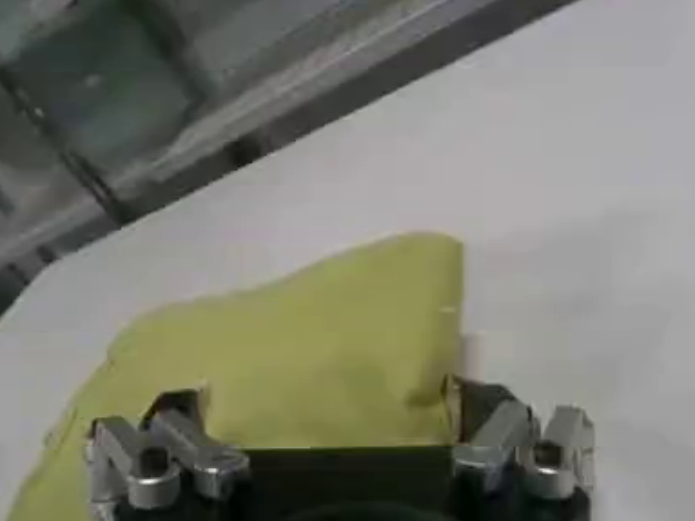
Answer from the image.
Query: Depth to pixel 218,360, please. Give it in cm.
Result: 34.6 cm.
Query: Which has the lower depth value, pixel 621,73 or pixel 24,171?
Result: Pixel 621,73.
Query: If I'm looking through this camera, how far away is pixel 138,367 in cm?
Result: 39.3 cm.
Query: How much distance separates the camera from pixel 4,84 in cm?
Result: 105.6 cm.
